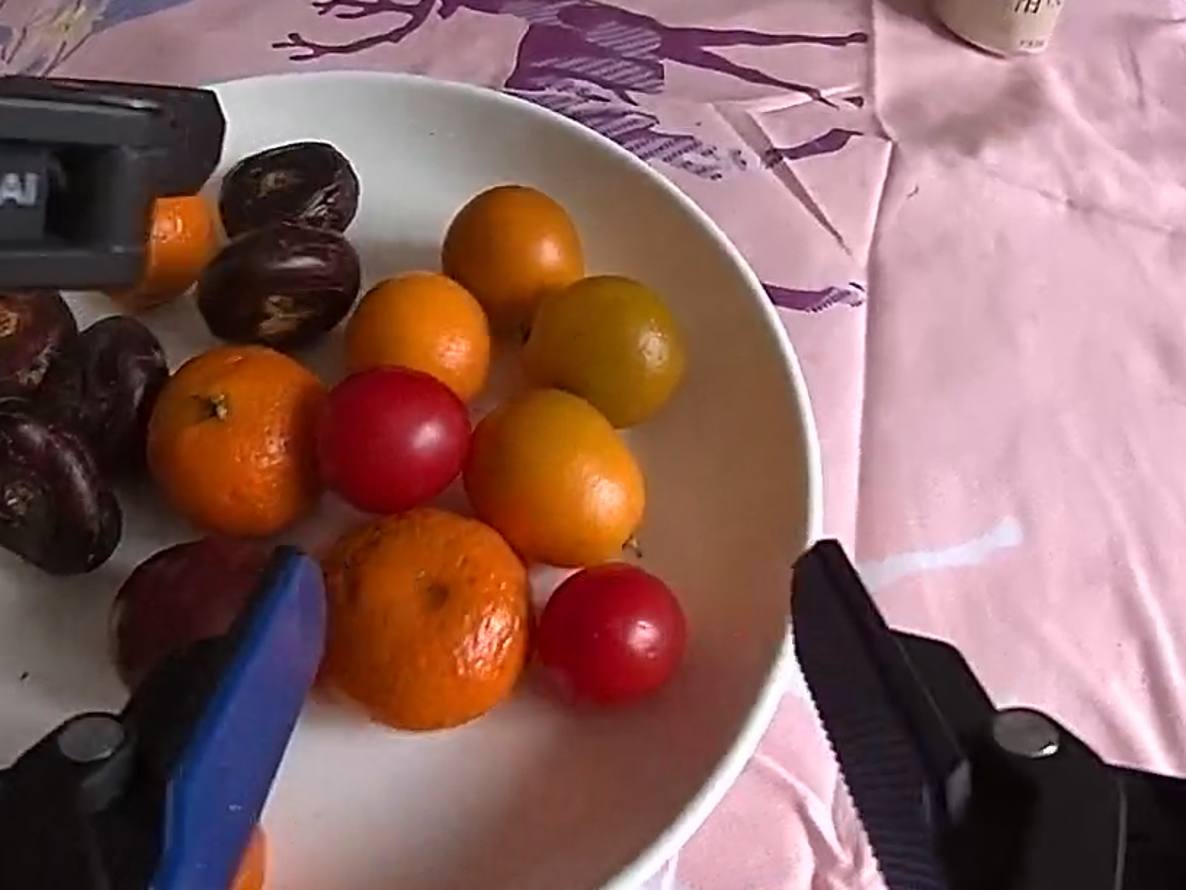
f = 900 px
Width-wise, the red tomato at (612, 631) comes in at 1.1 inches.
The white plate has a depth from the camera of 5.9 inches.
